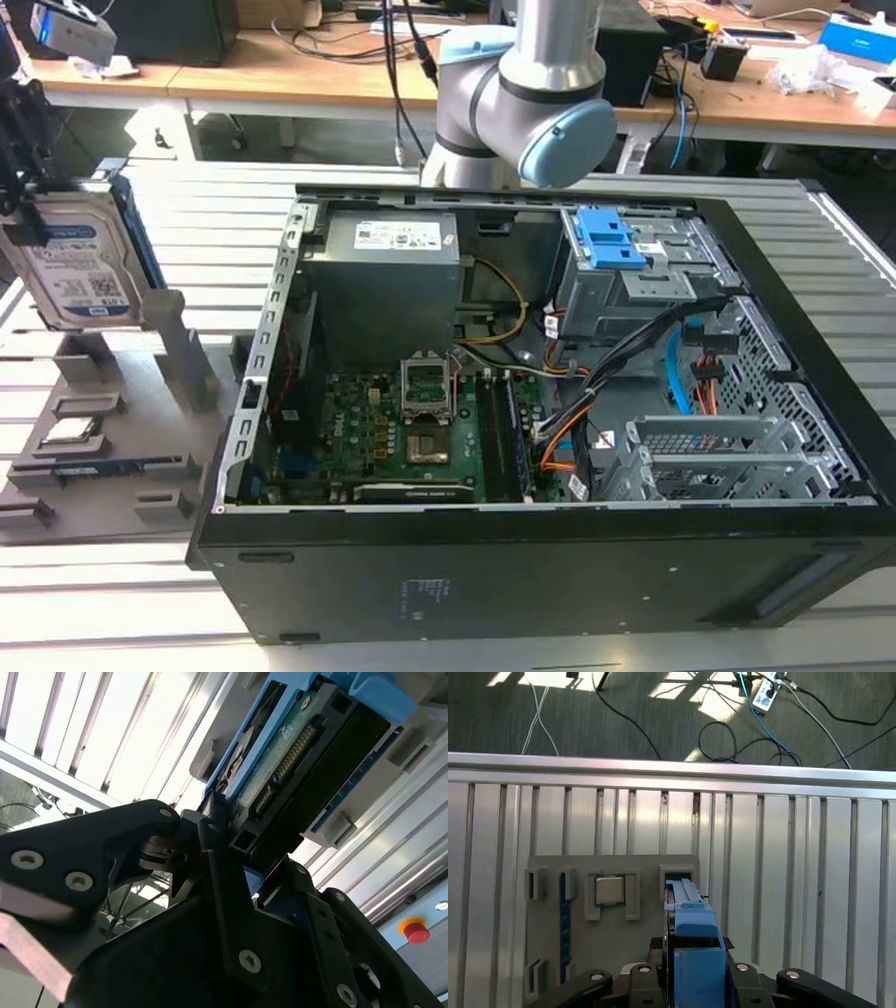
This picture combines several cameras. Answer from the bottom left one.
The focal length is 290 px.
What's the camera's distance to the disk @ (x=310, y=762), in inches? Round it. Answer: I'd estimate 4 inches.
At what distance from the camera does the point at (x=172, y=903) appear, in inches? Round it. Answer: Its depth is about 4 inches.
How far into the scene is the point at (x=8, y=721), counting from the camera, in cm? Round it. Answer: Estimated at 31 centimetres.
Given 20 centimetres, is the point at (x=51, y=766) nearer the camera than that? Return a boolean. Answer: False
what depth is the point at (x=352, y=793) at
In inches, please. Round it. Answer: That's 13 inches.
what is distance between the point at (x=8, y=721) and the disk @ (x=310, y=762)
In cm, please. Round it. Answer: Straight line: 35 centimetres.
